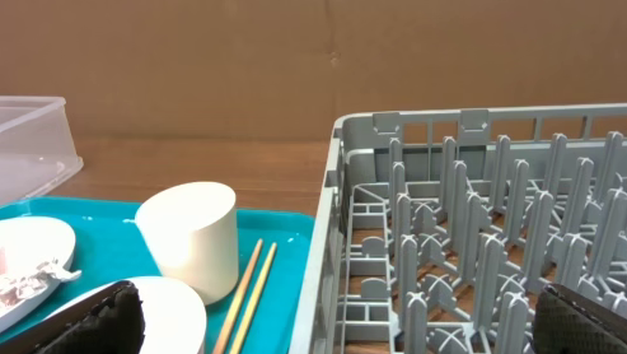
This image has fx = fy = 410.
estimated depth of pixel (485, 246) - 254 millimetres.
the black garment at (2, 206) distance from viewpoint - Not visible.
